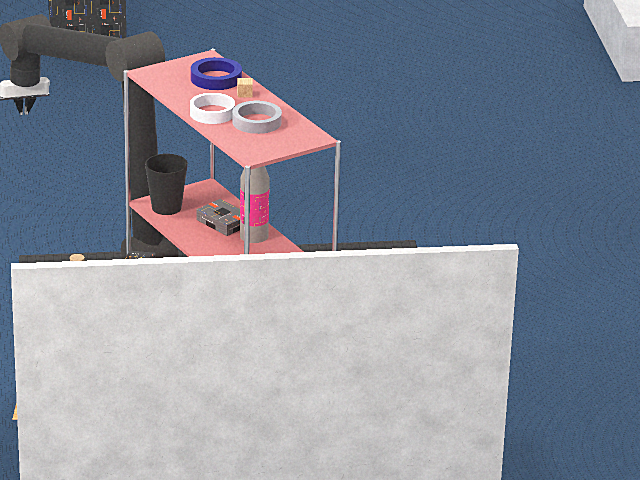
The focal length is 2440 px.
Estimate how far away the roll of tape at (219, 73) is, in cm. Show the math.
Actual size ≈ 10.5 cm
Edges: (190, 73), (241, 73)
Apparent size = 241 - 190 = 51 px
Distance from the camera = focal length × actual size / apparent size = 2440 × 10.5 / 51 = 502.4 cm
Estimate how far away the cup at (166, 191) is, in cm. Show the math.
Actual size ≈ 12.9 cm
Edges: (166, 154), (166, 214)
Apparent size = 214 - 154 = 60 px
Distance from the camera = focal length × actual size / apparent size = 2440 × 12.9 / 60 = 524.6 cm
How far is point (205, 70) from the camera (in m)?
5.076
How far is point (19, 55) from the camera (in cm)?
563.0
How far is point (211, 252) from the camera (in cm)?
504.6
